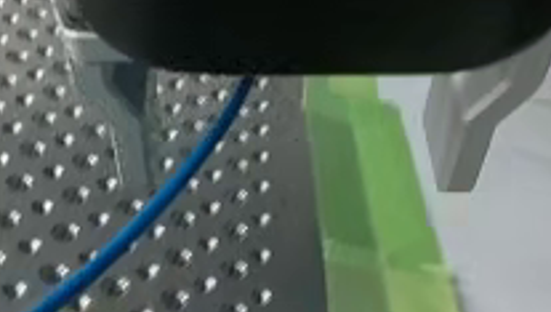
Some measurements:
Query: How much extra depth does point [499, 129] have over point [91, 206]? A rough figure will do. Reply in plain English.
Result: Depth-wise, point [499, 129] exceeds point [91, 206] by 0.15 m.
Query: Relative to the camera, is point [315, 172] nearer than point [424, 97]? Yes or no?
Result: yes
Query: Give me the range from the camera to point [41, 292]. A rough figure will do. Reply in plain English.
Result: Relative to the camera, point [41, 292] sits at a depth of 0.25 m.
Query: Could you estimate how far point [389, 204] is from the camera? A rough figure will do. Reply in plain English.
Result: In this image, the depth of point [389, 204] is roughly 0.35 m.
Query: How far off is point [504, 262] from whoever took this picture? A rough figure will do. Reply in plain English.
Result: Looking through the camera, point [504, 262] is about 0.34 m away.
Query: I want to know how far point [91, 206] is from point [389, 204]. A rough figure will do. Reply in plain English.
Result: Taking depth into account, point [91, 206] and point [389, 204] are 0.13 m apart.
